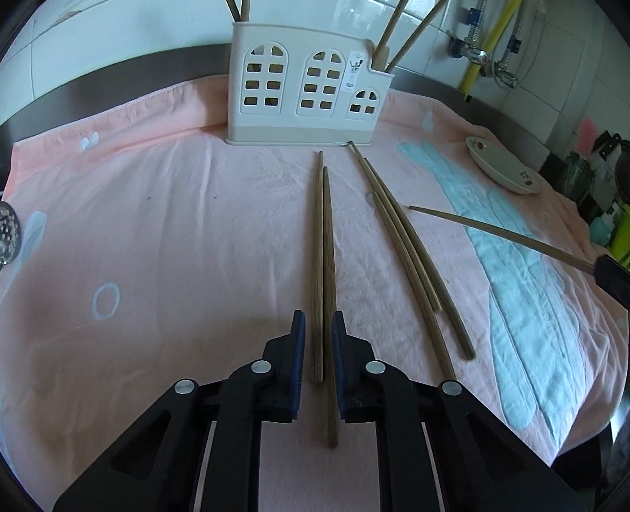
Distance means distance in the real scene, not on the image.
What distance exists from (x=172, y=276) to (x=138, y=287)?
0.97 inches

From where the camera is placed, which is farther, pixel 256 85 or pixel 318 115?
pixel 318 115

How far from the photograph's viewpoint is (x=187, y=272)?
0.473ft

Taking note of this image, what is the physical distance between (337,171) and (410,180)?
0.094m

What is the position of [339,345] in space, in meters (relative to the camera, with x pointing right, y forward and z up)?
(0.009, 0.093, -0.035)

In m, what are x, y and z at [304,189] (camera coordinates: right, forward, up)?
(-0.009, 0.218, 0.060)

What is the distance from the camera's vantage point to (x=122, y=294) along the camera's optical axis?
123mm

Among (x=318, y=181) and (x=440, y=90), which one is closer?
(x=318, y=181)

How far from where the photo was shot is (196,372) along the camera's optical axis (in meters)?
0.108

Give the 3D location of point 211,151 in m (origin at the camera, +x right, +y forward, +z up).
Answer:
(-0.111, 0.237, 0.112)

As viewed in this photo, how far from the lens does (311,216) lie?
19.6cm

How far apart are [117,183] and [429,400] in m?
0.284

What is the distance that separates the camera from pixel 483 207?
0.912 feet

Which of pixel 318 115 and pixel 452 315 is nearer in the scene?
pixel 452 315

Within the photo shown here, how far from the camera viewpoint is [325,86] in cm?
22.6

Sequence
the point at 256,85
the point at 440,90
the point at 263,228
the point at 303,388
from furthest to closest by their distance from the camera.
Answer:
the point at 440,90
the point at 256,85
the point at 263,228
the point at 303,388

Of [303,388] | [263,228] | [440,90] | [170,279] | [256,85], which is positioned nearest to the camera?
[303,388]

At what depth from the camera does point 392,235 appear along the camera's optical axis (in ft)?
0.655

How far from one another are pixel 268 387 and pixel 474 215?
0.962ft

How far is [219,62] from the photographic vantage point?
0.737 feet

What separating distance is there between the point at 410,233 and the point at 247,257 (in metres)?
0.135

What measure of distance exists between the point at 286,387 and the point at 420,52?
50.5cm

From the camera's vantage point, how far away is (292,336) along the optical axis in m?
0.097
